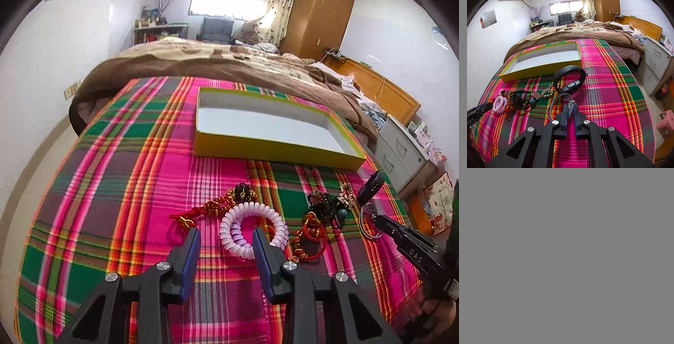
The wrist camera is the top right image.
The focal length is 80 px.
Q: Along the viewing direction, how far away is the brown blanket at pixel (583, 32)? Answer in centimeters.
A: Around 71.3 cm.
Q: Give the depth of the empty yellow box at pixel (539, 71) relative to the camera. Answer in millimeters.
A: Maybe 194 mm.
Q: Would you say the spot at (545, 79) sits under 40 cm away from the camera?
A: Yes.
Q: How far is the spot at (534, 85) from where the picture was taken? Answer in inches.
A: Estimated at 7.3 in.
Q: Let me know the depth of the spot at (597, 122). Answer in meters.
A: The spot at (597, 122) sits about 0.112 m away.
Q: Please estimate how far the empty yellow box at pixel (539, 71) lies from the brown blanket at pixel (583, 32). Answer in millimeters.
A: The distance is about 792 mm.
